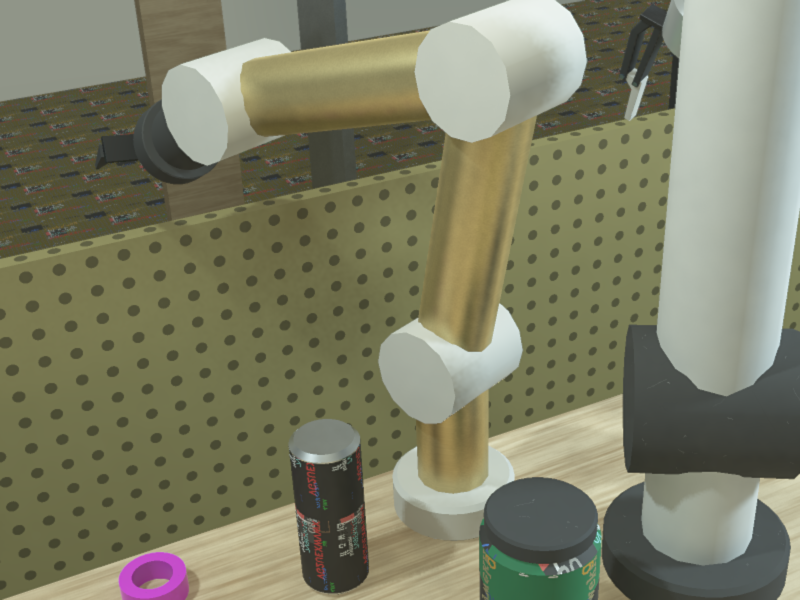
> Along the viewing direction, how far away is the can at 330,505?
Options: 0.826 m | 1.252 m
0.826 m
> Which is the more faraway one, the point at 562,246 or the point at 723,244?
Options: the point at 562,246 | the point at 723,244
the point at 562,246
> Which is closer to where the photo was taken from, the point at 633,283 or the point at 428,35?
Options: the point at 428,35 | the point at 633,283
the point at 428,35
